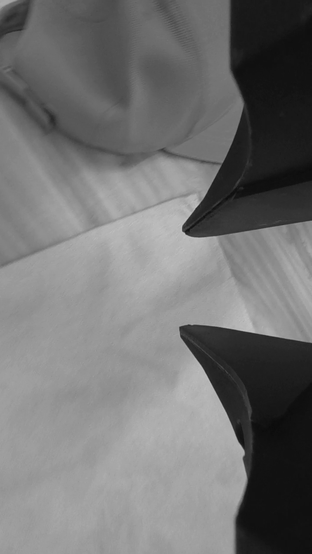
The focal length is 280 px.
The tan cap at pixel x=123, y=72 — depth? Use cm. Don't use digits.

Eighteen centimetres

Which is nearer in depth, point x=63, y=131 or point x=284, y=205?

Point x=284, y=205

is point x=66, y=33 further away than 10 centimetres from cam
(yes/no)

Yes

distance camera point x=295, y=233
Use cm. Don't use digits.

Thirty-four centimetres

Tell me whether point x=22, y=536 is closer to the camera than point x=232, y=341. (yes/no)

No

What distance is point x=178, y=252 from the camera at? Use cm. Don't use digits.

Twenty-eight centimetres

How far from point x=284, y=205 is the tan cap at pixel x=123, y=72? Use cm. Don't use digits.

Sixteen centimetres

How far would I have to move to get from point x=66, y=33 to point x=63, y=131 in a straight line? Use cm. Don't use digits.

Six centimetres

